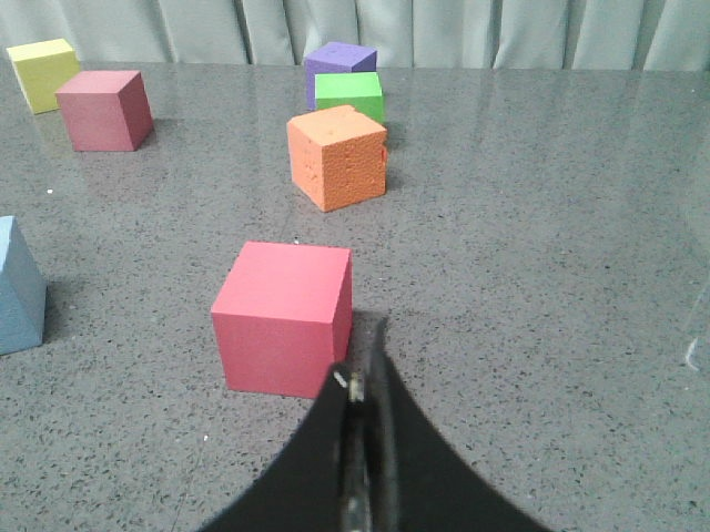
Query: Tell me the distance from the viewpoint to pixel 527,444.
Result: ~27.4cm
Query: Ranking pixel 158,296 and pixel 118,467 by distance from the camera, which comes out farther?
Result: Pixel 158,296
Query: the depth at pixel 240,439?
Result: ~28.0cm
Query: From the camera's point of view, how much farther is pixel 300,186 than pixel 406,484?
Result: ~40.7cm
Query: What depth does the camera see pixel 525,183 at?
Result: ~47.9cm
